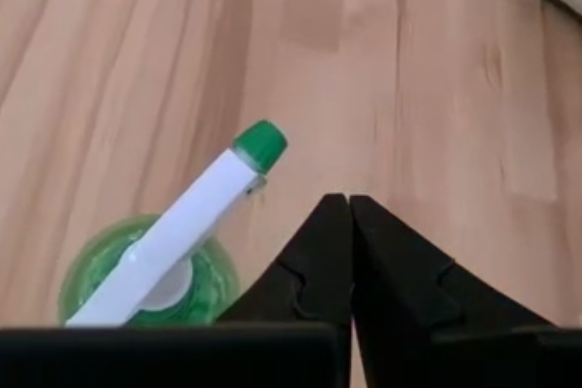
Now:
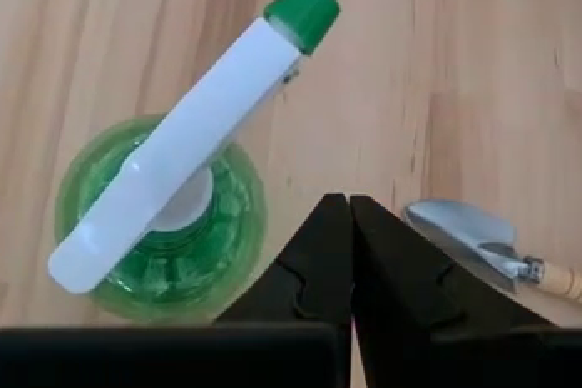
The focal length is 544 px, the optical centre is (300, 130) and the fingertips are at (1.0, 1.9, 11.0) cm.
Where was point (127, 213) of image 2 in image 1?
[122, 295]
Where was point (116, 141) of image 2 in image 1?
[115, 236]
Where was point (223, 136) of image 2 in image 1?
[200, 235]
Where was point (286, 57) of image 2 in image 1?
[247, 177]
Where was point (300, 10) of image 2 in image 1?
[257, 144]
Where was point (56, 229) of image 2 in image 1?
[58, 316]
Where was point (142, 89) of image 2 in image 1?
[138, 194]
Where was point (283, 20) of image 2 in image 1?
[245, 150]
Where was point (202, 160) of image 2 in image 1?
[185, 251]
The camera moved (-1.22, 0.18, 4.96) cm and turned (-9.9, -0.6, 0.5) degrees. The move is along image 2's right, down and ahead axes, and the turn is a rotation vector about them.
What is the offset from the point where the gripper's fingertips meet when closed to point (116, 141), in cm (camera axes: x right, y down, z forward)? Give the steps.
In image 1: (115, 236)
Lens distortion: small
Corrected for the turn = (115, 236) rotated by (9.9, 0.6, -0.5) degrees = (125, 142)
Shift in x = 125 - 116 = 9 px, too small to triangulate
Estimated depth ≈ 21.5 cm
Right of the camera = (x - centre x) * depth / focal length = (116 - 300) * 21.5 / 544 = -7.3 cm
Down from the camera = (y - centre y) * depth / focal length = (141 - 130) * 21.5 / 544 = 0.4 cm
Offset = (right, down, depth) - fingertips = (-7.3, 0.4, 21.5) - (1.0, 1.9, 11.0) = (-8.3, -1.5, 10.5) cm
Between the fingers? no
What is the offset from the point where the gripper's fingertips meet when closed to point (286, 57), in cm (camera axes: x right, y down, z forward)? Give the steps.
In image 1: (247, 177)
Lens distortion: small
Corrected for the turn = (247, 177) rotated by (9.9, 0.6, -0.5) degrees = (253, 83)
Shift in x = 253 - 286 = -33 px
Pixels from centre = 253 - 300 = -47 px
Depth = (focal length * move right - pixels from centre * move ahead) / shift = (544 * (-1.22) - (-47) * 4.96) / (-33) = (-663.68 - (-233.12)) / (-33) = -430.56 / (-33) = 13.0 cm
Right of the camera = (x - centre x) * depth / focal length = (286 - 300) * 13.0 / 544 = -0.3 cm
Down from the camera = (y - centre y) * depth / focal length = (57 - 130) * 13.0 / 544 = -1.7 cm
Offset = (right, down, depth) - fingertips = (-0.3, -1.7, 13.0) - (1.0, 1.9, 11.0) = (-1.3, -3.6, 2.0) cm
Between the fingers? no
